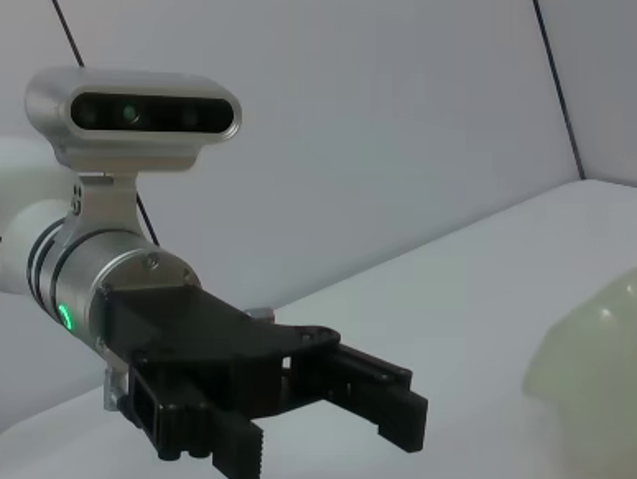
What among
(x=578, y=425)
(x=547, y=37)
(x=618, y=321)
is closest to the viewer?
(x=578, y=425)

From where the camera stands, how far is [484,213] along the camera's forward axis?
962mm

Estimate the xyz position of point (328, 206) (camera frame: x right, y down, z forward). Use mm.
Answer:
(9, -30, 919)

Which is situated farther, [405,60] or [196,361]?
[405,60]

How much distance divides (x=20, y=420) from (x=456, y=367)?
1.354 ft

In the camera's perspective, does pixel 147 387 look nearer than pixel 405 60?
Yes

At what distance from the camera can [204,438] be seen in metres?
0.346

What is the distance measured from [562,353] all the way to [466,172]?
0.438m

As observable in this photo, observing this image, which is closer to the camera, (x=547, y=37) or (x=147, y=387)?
(x=147, y=387)

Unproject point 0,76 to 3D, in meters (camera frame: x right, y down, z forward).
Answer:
(-0.262, -0.134, 0.820)

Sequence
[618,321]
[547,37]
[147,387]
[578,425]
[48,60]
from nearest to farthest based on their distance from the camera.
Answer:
[147,387] < [578,425] < [618,321] < [48,60] < [547,37]

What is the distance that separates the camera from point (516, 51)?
940mm

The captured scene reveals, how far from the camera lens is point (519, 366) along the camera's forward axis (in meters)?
0.647

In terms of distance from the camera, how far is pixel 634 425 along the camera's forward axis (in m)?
0.513

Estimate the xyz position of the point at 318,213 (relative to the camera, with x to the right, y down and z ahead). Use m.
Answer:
(0.000, -0.024, 0.918)

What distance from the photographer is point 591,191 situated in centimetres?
92.5

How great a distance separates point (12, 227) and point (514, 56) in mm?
568

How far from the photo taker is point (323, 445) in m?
0.629

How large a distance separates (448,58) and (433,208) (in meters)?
0.137

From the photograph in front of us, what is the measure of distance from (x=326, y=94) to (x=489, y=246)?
0.647 ft

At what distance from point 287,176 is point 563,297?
0.289m

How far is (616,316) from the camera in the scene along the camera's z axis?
55.2 centimetres

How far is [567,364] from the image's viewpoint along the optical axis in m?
0.523
